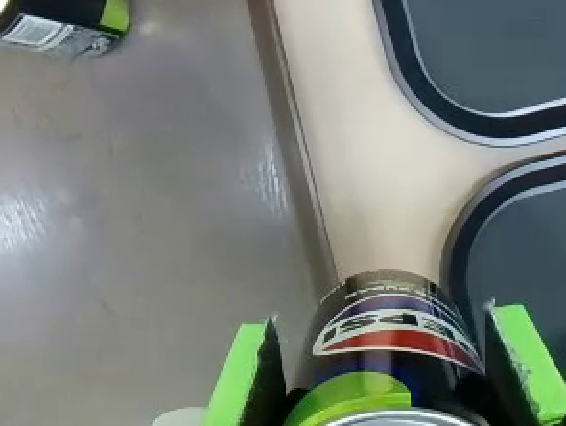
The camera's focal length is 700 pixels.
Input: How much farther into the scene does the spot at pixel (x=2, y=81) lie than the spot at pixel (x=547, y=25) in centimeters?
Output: Around 6.2 centimetres, I think.
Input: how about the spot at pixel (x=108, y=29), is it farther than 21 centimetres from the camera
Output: Yes
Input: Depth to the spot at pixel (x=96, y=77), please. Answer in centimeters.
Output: Maybe 37.2 centimetres.
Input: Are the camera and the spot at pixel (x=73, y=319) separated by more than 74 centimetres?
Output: No
